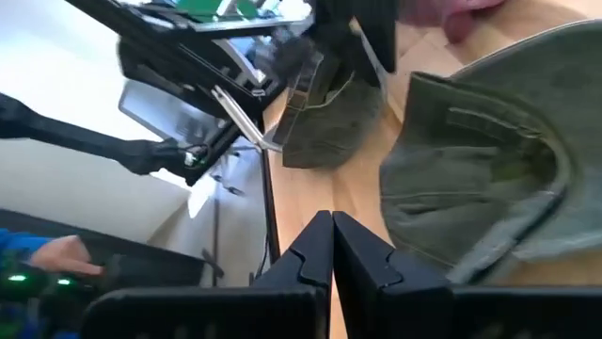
<question>Which one is more distant from the lens: point (69, 167) or point (521, 143)?</question>
<answer>point (69, 167)</answer>
<question>I need to know which is nearer the camera, point (404, 216) or point (546, 178).</question>
<answer>point (546, 178)</answer>
<question>Along the viewing direction, how far away is point (514, 80)?</question>
<answer>roughly 23.4 cm</answer>
<question>Is distance camera to point (470, 76) smaller than 10 cm?</question>
<answer>nope</answer>
<question>Please report the distance between the lens and point (453, 266).</question>
<answer>roughly 23.0 cm</answer>
